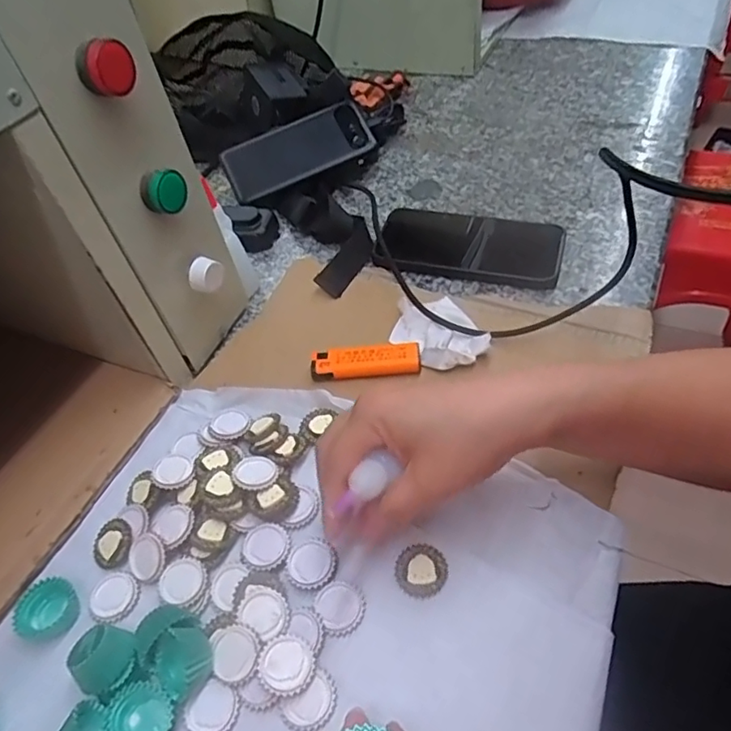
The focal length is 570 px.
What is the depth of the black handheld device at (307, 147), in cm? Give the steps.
Edges: (229, 181), (367, 124)
Actual span across the view ≈ 15.7 cm
Apparent span = √((367 − 229)² + (181 − 124)²) = 149 px
Depth = focal length × actual span / apparent span = 570 × 15.7 / 149 = 60.1 cm
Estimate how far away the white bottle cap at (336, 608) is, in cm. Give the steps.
Edges: (338, 580), (338, 636)
Actual span across the view ≈ 3.1 cm
Apparent span = 636 − 580 = 56 px
Depth = focal length × actual span / apparent span = 570 × 3.1 / 56 = 31.6 cm
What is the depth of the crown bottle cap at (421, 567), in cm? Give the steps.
Edges: (423, 543), (423, 598)
Actual span across the view ≈ 3.1 cm
Apparent span = 598 − 543 = 55 px
Depth = focal length × actual span / apparent span = 570 × 3.1 / 55 = 32.1 cm
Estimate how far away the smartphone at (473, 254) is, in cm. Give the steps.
Edges: (383, 238), (561, 259)
Actual span across the view ≈ 16.3 cm
Apparent span = √((561 − 383)² + (259 − 238)²) = 179 px
Depth = focal length × actual span / apparent span = 570 × 16.3 / 179 = 51.9 cm
